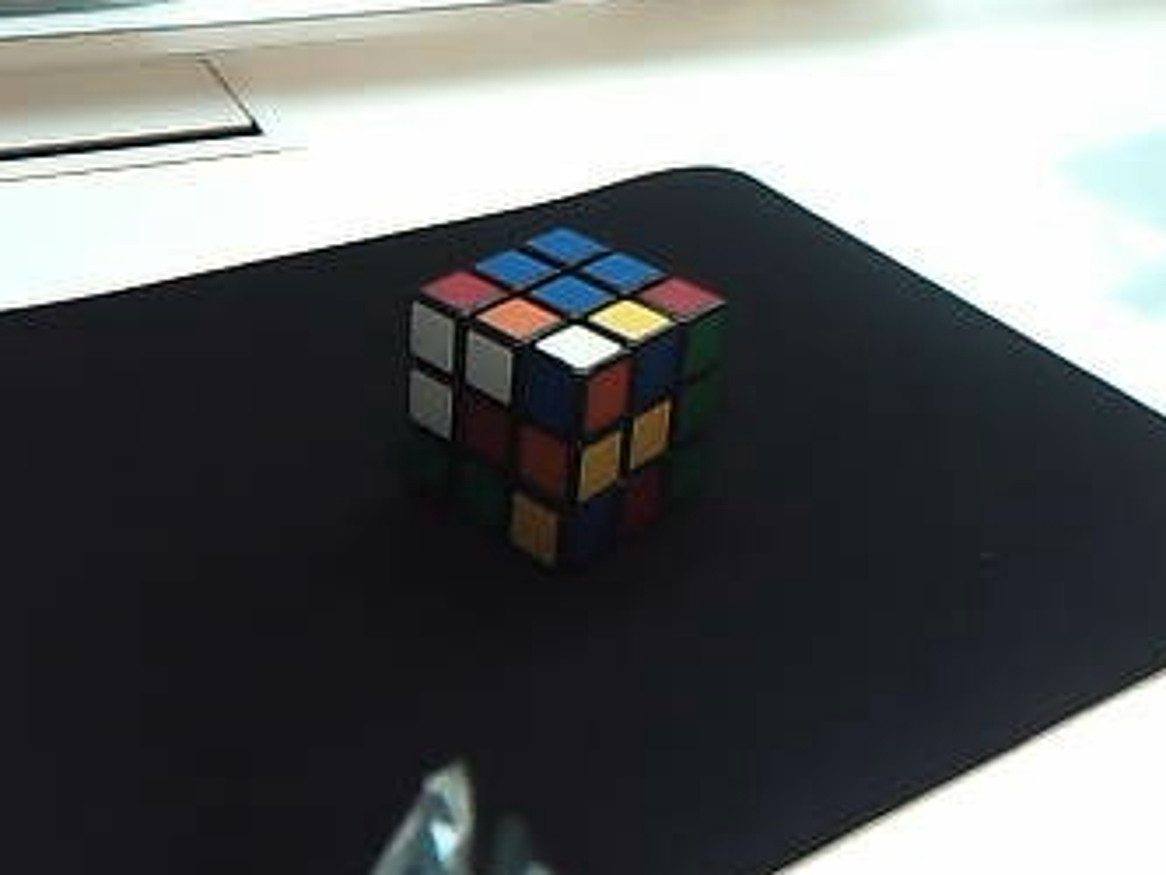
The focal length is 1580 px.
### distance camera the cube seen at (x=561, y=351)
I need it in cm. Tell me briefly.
In camera coordinates, the cube seen at (x=561, y=351) has a depth of 36.9cm.

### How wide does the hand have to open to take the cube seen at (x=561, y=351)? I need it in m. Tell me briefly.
The breadth of the cube seen at (x=561, y=351) is about 0.078m.

